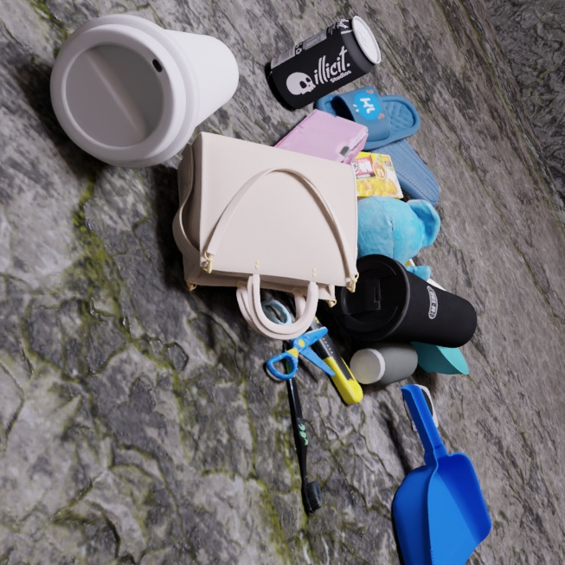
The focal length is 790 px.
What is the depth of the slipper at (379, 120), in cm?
126.8
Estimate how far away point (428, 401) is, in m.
1.117
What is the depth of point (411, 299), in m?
0.972
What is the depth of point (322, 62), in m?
1.070
